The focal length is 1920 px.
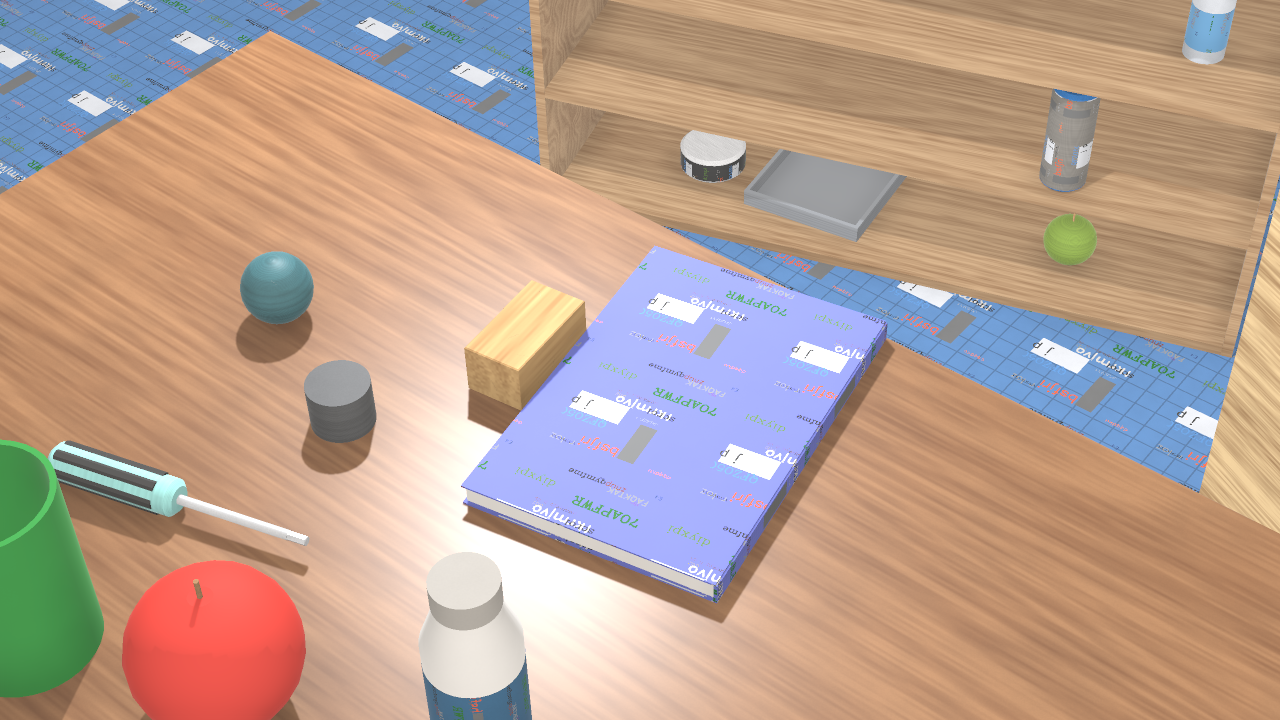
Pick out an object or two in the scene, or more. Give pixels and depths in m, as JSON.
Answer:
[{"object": "bottle", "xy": [472, 644], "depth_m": 0.769}, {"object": "screwdriver", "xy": [142, 487], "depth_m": 0.945}]

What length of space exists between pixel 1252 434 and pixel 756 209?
0.833 m

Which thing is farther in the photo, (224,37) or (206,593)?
(224,37)

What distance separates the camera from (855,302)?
7.605ft

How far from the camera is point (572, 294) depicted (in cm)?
107.2

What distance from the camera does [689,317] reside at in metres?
1.037

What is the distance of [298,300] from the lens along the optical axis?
1.039 meters

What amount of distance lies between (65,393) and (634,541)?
0.327m

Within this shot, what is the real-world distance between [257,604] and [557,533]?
0.169 metres

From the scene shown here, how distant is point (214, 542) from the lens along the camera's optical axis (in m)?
0.943

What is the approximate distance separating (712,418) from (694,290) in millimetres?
100

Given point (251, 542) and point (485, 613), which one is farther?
point (251, 542)

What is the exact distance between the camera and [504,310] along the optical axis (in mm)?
1018

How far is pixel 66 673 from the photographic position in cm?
88.0

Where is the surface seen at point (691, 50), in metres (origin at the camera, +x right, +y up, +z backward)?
(0.065, 0.389, -2.410)

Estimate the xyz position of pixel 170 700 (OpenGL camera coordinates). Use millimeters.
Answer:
(-199, -145, -815)

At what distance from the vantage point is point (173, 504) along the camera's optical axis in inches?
37.25
